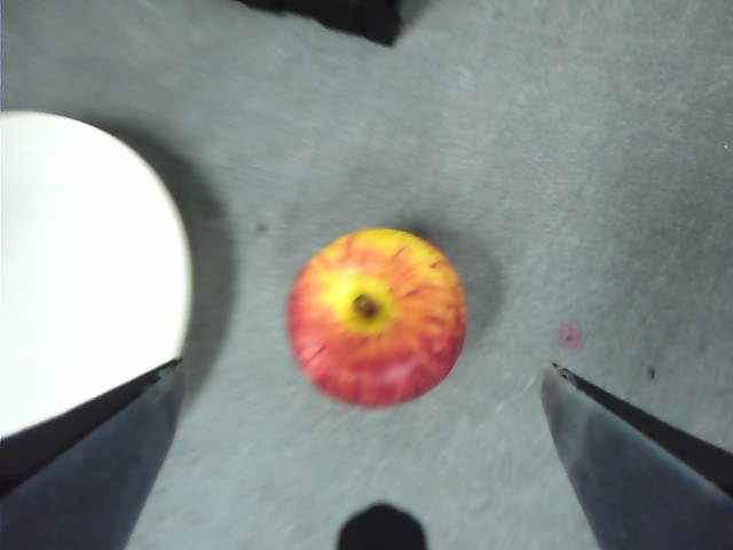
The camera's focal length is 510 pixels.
Would you say the apple at pixel 375,303 is less than 8 cm from the gripper's fingertips? yes
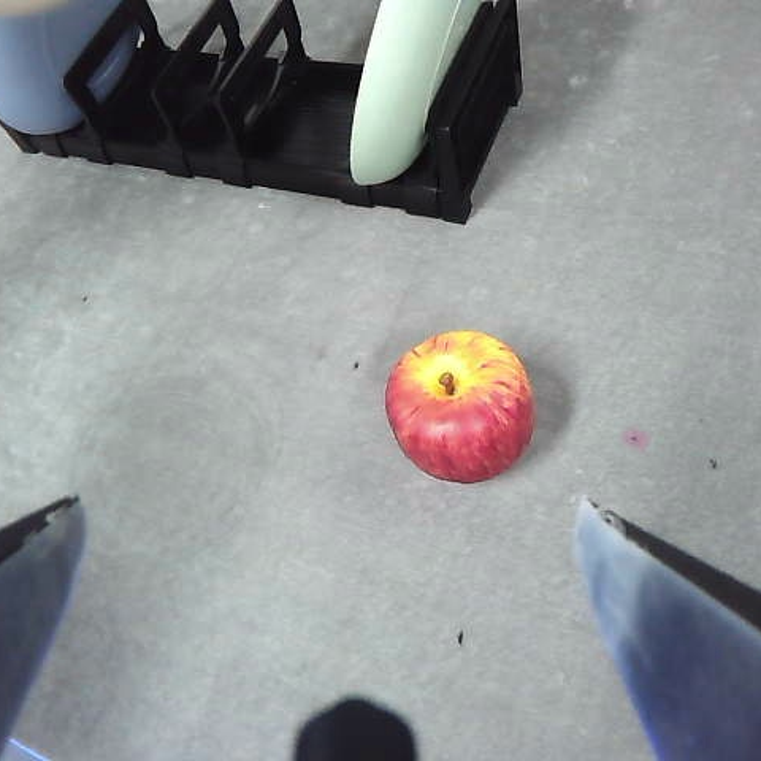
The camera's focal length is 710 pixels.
Would you say the apple at pixel 458,403 is less than 16 cm from the gripper's fingertips? no
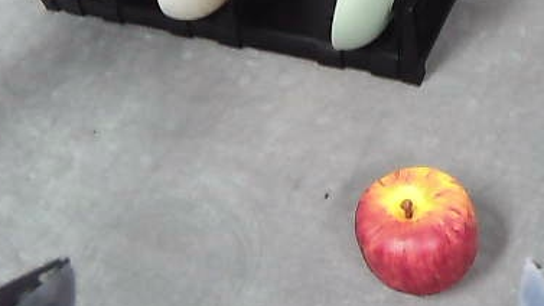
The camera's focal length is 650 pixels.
Would you say the apple at pixel 414,214 is less than 60 cm from the gripper's fingertips? yes
